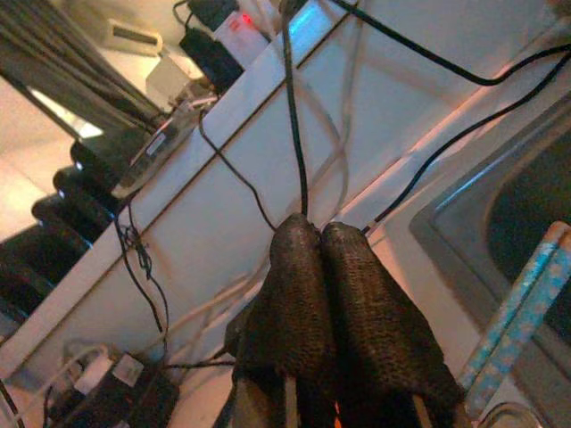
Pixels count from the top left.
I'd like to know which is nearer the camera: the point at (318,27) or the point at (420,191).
Of the point at (420,191) and the point at (318,27), the one nearer the lens is the point at (318,27).
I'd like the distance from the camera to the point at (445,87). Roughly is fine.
The camera sees the point at (445,87) at a depth of 41 cm.
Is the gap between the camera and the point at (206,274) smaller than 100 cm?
Yes
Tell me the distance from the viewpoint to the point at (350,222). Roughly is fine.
Measured from the camera, the point at (350,222) is 47 cm away.
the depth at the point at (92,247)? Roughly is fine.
The point at (92,247) lies at roughly 48 cm from the camera.
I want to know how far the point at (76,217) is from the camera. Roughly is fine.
The estimated depth of the point at (76,217) from the camera is 52 cm.
